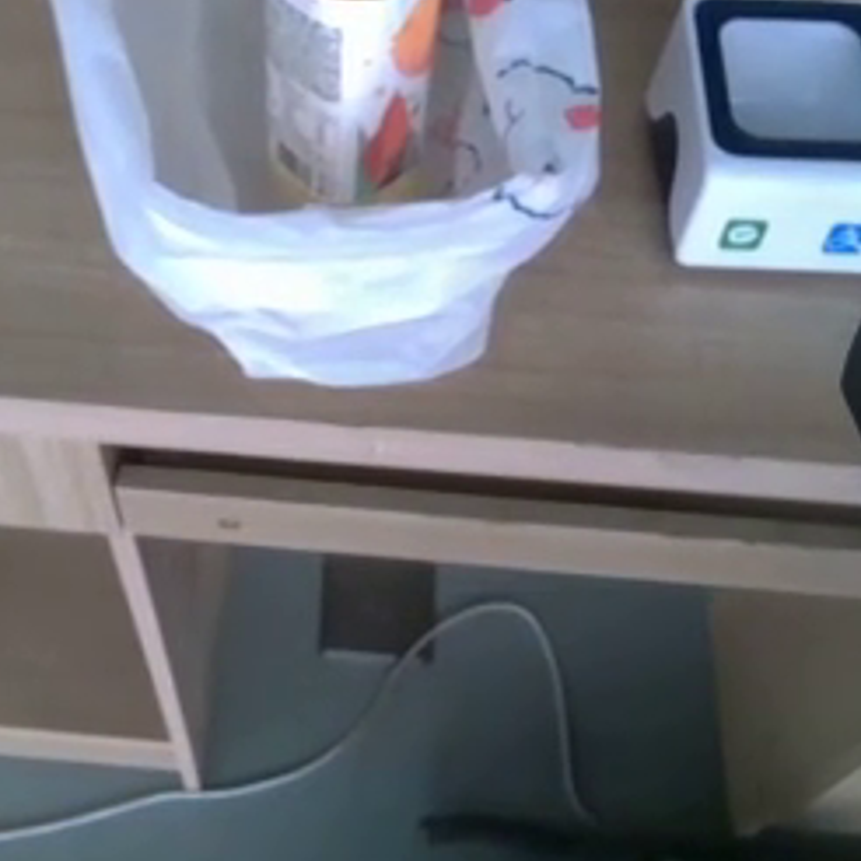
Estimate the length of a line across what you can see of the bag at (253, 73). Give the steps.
Actual size ~ 18.6 cm
Endpoints: (68, 73), (596, 73)
Apparent size = 596 - 68 = 528 px
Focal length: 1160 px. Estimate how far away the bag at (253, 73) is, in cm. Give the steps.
Distance from the camera = focal length * actual size / apparent size = 1160 * 18.6 / 528 = 40.9 cm
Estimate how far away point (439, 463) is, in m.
0.454
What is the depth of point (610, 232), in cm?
50.4
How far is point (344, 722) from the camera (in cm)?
107.0
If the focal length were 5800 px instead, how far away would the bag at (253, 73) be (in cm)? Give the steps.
Distance from the camera = focal length * actual size / apparent size = 5800 * 18.6 / 528 = 204.3 cm
